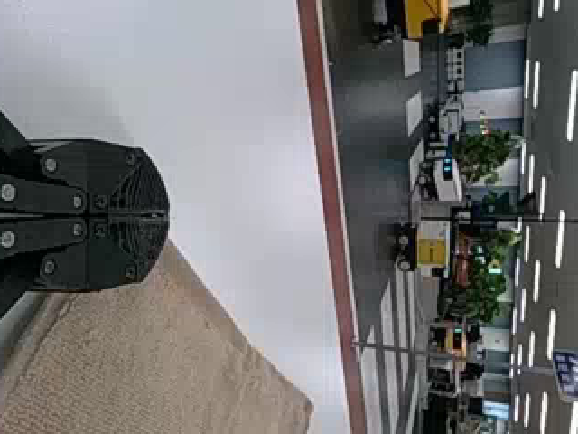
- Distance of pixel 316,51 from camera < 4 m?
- Yes
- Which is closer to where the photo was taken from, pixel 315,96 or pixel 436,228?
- Closer: pixel 315,96
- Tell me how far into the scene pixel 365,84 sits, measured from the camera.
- I'd say 3.94 m.
